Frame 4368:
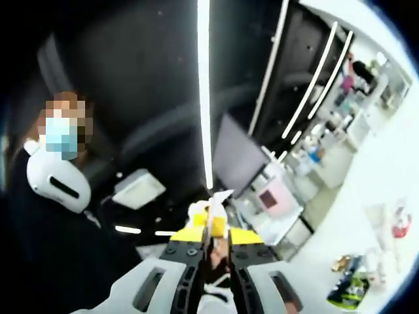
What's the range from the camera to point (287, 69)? 8.5 feet
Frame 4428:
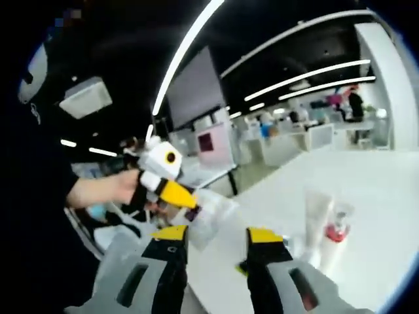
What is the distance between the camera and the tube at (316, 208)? 0.6 feet
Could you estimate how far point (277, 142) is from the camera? 8.7 feet
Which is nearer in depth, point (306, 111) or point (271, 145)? Point (271, 145)
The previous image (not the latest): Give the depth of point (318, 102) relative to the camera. 12.5 feet
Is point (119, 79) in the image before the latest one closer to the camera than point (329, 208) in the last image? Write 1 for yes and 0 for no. 0
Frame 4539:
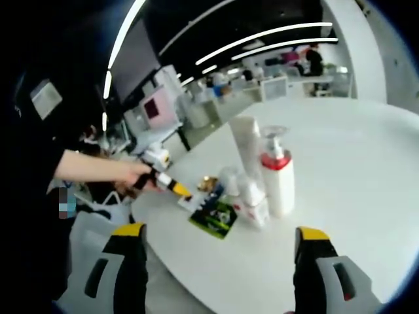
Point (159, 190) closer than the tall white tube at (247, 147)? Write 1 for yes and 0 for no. 0
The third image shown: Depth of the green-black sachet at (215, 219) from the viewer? 0.9 feet
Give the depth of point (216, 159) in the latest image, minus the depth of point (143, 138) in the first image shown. -5.3 feet
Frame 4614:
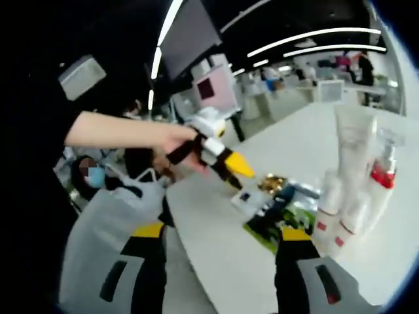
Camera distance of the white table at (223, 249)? 0.7 feet
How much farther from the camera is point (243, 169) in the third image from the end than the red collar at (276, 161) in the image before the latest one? 11.0 feet
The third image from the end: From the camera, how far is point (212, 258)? 1.1 feet
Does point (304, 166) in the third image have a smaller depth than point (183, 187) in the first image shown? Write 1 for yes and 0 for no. 1
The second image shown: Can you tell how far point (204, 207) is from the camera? 0.5 feet
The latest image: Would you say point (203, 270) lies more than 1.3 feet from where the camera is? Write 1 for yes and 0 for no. 0
